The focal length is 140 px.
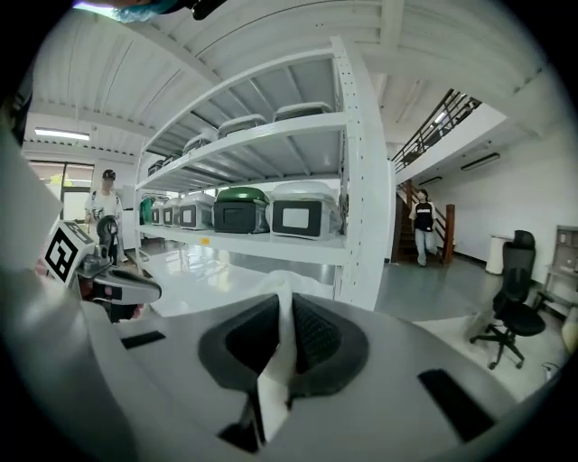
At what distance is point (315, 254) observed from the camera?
39.6 centimetres

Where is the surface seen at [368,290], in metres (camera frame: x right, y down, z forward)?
(0.494, 0.388, 0.765)

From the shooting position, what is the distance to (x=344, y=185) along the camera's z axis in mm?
806

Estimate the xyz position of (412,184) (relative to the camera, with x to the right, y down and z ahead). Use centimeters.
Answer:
(420.5, -156.0, 368.0)

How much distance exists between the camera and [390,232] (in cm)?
239.7

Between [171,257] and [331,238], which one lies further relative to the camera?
[171,257]

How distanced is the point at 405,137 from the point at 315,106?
22.468 ft

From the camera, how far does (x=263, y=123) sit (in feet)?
1.99

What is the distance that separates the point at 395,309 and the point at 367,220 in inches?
51.28

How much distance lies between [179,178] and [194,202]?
0.45 m

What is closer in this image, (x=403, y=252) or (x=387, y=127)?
(x=403, y=252)

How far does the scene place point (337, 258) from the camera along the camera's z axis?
37.6cm

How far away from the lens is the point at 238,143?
1.527ft

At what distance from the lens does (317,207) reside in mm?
527

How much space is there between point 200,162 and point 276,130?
1.900 feet

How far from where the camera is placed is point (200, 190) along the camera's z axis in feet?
4.45

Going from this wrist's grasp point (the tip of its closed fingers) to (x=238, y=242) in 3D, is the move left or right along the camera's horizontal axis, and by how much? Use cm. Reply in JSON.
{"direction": "left", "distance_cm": 18.5}

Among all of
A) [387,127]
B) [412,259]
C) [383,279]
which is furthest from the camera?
[387,127]

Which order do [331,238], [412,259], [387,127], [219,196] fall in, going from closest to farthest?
[331,238], [219,196], [412,259], [387,127]

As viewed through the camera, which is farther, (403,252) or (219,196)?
(403,252)

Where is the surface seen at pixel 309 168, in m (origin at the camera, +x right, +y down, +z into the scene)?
(0.122, -0.404, 0.852)

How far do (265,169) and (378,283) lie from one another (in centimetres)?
105.4

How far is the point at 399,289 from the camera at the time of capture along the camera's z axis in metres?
1.36

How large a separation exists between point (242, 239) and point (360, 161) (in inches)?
18.42

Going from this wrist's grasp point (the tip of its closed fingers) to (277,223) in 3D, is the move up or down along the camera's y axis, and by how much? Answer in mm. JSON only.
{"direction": "up", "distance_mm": 81}

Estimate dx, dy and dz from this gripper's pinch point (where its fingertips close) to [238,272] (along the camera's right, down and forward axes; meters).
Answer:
(-0.460, 0.339, 1.050)

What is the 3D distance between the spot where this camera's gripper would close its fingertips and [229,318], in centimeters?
5.4
